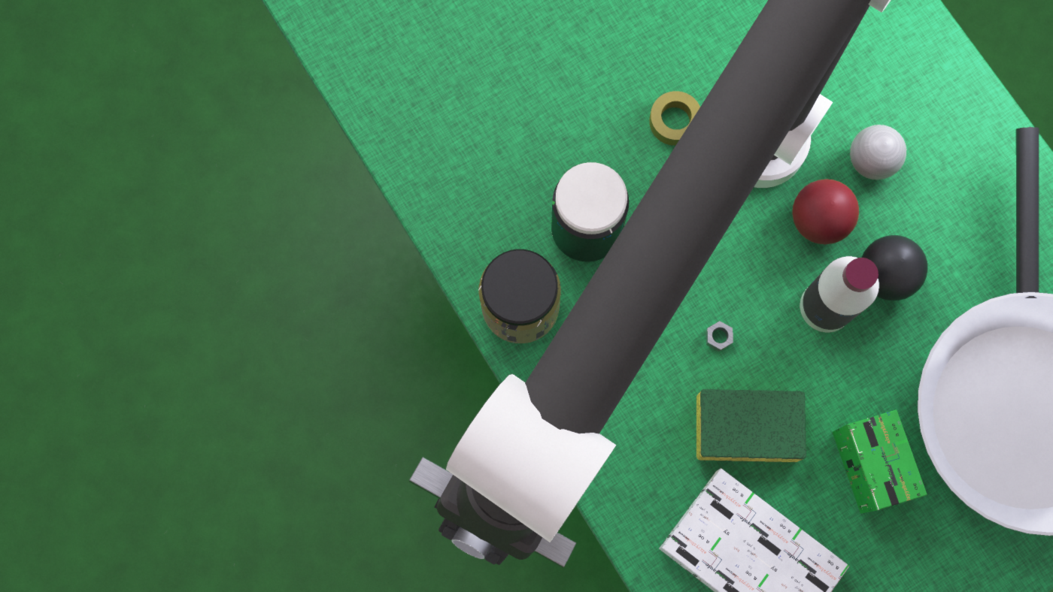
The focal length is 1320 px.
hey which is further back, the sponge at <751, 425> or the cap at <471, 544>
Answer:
the sponge
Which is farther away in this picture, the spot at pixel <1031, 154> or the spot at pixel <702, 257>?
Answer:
the spot at pixel <1031, 154>
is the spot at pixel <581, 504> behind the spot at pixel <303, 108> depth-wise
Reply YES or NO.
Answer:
NO
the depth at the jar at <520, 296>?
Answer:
4.2 ft
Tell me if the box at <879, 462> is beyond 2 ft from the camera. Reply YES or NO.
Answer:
YES
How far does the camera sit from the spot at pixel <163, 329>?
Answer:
7.4 ft
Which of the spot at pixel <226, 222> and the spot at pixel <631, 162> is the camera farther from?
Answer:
the spot at pixel <226, 222>
